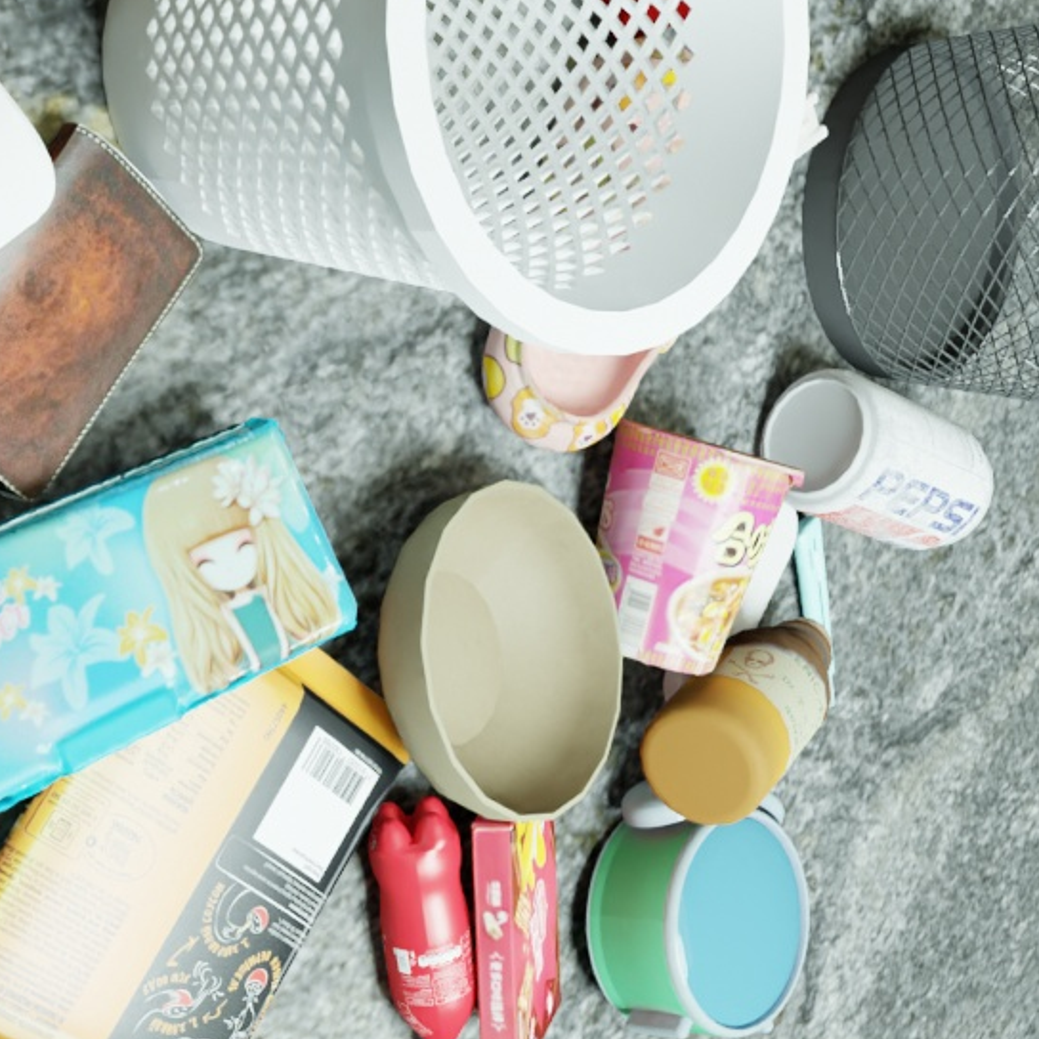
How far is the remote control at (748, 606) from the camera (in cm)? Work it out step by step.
Edges: (797, 515), (670, 696)
Real size parallel to the image plane ≈ 12.1 cm
Apparent size = √((797 - 670)² + (696 - 515)²) = 221 px
Focal length ≈ 1750 px
Depth = focal length · real size / apparent size = 1750 · 12.1 / 221 = 95.8 cm
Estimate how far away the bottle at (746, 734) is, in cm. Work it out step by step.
Edges: (822, 628), (669, 807)
Real size parallel to the image plane ≈ 12.3 cm
Apparent size = √((822 - 669)² + (807 - 628)²) = 235 px
Depth = focal length · real size / apparent size = 1750 · 12.3 / 235 = 91.6 cm
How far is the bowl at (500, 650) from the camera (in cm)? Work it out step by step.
Edges: (500, 481), (500, 820)
Real size parallel to the image plane ≈ 15.4 cm
Apparent size = 820 - 481 = 339 px
Depth = focal length · real size / apparent size = 1750 · 15.4 / 339 = 79.5 cm
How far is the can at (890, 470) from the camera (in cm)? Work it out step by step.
Edges: (769, 411), (983, 519)
Real size parallel to the image plane ≈ 13.4 cm
Apparent size = √((983 - 769)² + (519 - 411)²) = 240 px
Depth = focal length · real size / apparent size = 1750 · 13.4 / 240 = 97.7 cm
